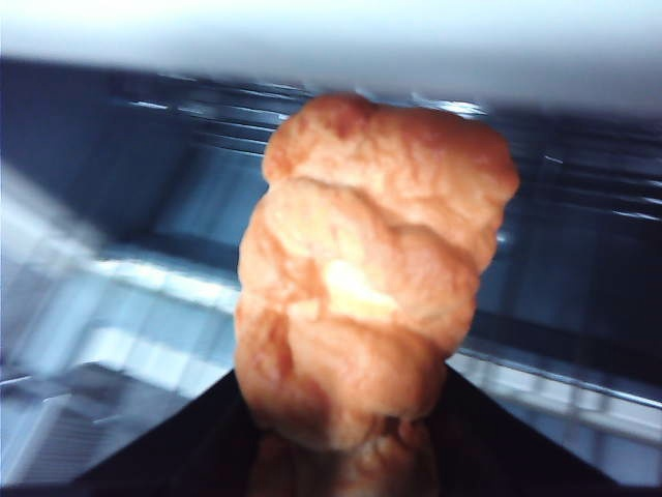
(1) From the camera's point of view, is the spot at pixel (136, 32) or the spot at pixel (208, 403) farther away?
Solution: The spot at pixel (136, 32)
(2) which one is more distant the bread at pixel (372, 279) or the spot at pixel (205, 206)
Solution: The spot at pixel (205, 206)
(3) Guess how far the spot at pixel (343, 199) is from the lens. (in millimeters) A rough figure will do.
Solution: Around 84 millimeters
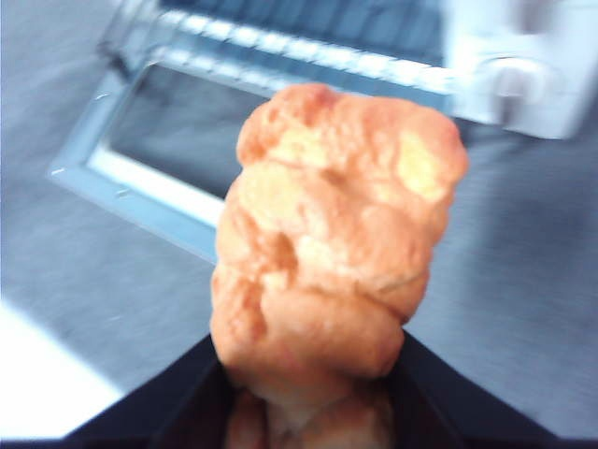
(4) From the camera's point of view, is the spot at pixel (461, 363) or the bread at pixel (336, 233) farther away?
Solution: The spot at pixel (461, 363)
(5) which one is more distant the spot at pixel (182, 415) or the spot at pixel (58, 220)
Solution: The spot at pixel (58, 220)
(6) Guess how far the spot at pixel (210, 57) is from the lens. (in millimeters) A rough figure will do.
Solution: Around 396 millimeters
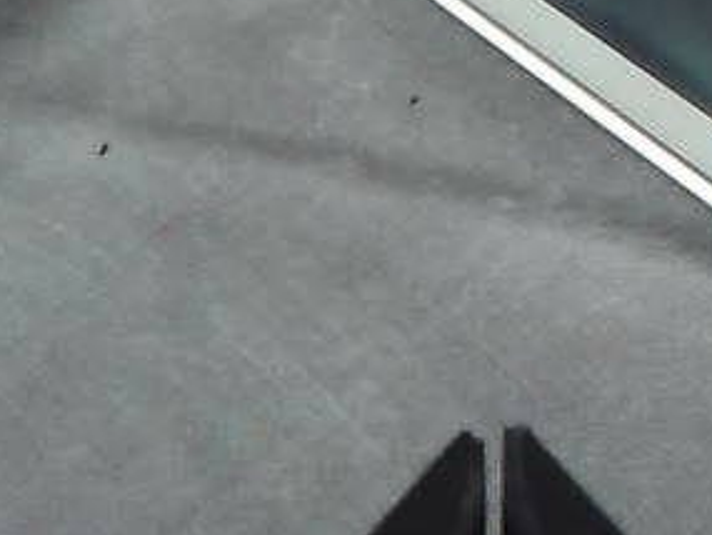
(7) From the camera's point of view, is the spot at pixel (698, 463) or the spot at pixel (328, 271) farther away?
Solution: The spot at pixel (328, 271)
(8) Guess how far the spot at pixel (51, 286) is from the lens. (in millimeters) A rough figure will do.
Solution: Around 438 millimeters
